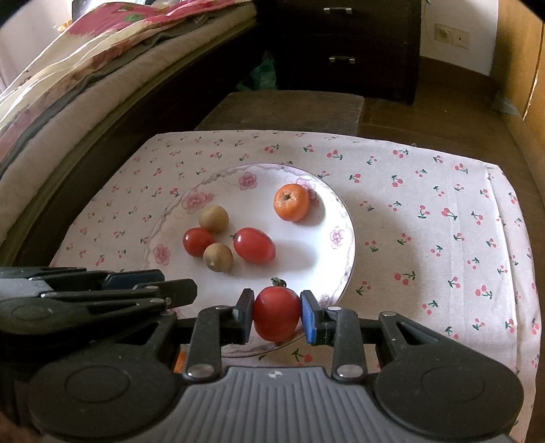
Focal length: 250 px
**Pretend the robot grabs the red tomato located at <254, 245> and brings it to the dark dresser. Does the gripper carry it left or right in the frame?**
Right

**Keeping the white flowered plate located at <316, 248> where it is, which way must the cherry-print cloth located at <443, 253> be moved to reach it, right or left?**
Left

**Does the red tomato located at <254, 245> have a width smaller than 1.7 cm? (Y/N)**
N

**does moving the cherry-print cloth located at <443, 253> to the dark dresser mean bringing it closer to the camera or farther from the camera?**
Farther

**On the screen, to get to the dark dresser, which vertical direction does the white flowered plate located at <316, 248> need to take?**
Up

